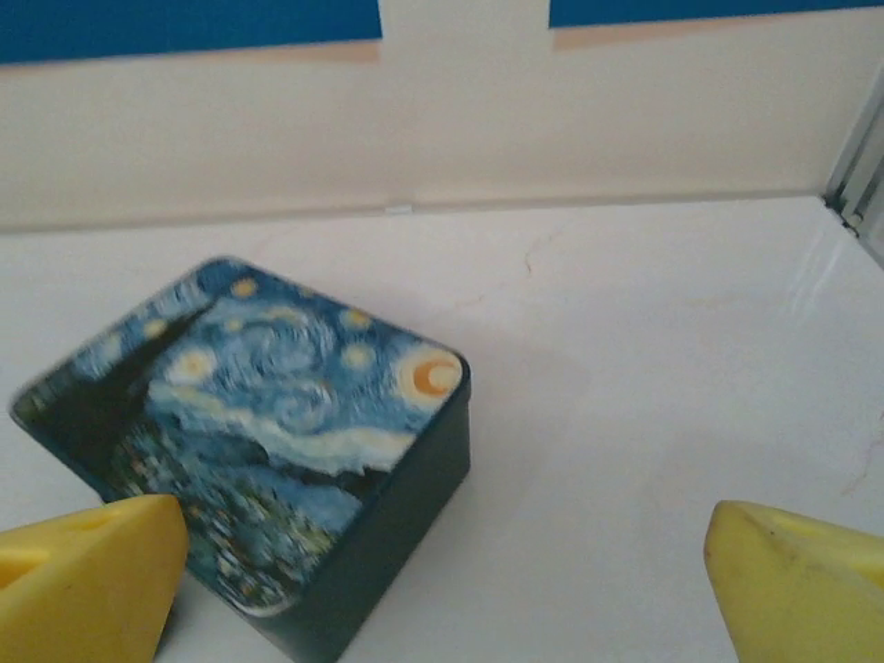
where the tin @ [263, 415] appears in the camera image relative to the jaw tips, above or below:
above
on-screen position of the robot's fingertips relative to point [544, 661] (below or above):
above
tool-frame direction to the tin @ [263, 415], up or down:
down
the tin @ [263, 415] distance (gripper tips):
0.151 metres
